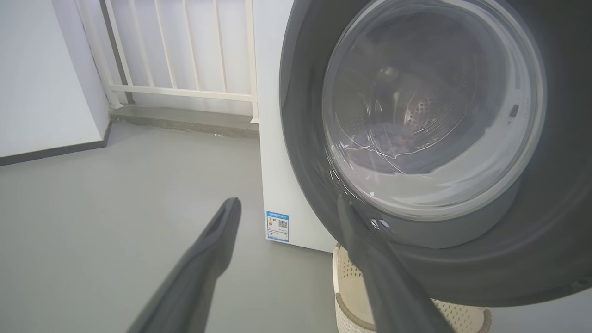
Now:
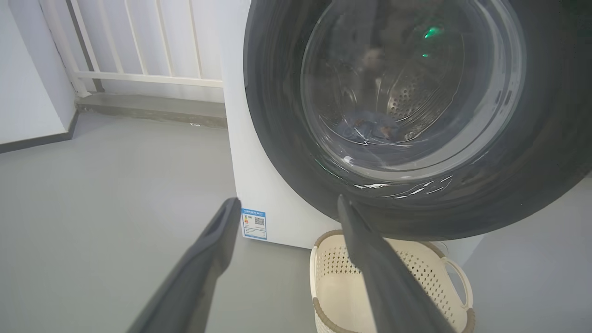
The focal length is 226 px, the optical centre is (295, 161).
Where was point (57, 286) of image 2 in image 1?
[97, 279]
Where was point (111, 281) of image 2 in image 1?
[146, 275]
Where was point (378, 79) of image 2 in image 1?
[396, 93]
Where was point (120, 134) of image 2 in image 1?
[150, 143]
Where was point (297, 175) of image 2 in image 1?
[321, 180]
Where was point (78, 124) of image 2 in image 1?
[111, 133]
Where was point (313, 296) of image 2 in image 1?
[336, 291]
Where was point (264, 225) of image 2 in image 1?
[287, 228]
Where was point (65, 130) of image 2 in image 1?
[101, 138]
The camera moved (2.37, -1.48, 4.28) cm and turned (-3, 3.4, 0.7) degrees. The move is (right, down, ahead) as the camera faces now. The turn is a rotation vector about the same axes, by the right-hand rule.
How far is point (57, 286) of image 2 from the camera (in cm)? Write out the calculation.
In image 1: (97, 279)
Lens distortion: too large to triangulate
Depth by eye ≈ 49.5 cm
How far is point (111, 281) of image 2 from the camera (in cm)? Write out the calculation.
In image 1: (146, 275)
Lens distortion: too large to triangulate
Depth by eye ≈ 51.8 cm
